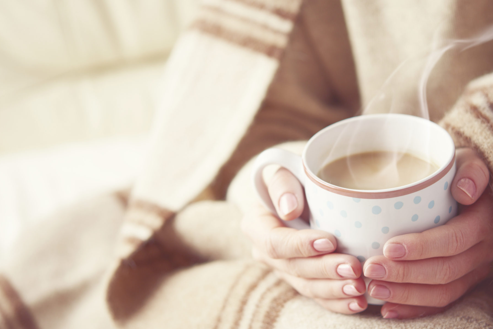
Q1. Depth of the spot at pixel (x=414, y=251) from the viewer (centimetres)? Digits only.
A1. 35.8

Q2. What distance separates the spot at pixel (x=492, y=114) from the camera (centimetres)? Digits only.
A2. 41.8

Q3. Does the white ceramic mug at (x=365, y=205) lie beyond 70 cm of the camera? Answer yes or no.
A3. No.

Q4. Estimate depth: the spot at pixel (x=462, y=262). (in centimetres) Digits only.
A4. 39.5

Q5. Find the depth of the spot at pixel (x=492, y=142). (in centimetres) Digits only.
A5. 40.2

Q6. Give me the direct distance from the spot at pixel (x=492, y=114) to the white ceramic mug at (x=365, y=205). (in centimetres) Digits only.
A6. 13.5

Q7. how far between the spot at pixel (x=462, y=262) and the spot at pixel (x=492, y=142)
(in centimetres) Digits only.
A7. 8.2

